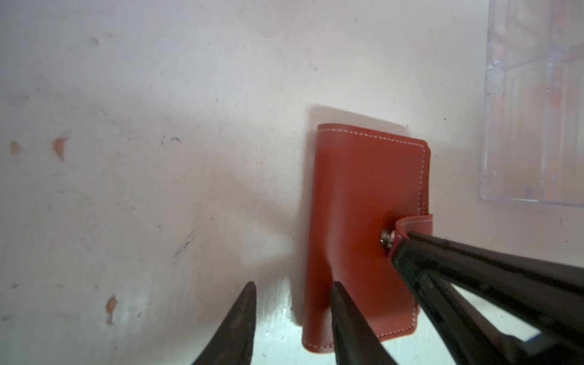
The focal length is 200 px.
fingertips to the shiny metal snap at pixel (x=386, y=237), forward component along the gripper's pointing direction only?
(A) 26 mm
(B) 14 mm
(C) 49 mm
A
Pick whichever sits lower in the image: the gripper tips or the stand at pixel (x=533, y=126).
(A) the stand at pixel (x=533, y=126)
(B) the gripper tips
B
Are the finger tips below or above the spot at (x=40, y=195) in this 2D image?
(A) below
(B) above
A
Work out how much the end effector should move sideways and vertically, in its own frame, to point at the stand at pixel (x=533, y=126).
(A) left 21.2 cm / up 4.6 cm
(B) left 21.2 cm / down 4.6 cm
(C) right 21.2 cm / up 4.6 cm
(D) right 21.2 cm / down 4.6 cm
C
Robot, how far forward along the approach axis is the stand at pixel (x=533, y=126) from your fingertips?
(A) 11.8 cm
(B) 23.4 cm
A
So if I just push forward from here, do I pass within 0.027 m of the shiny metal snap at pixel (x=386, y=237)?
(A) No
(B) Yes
A
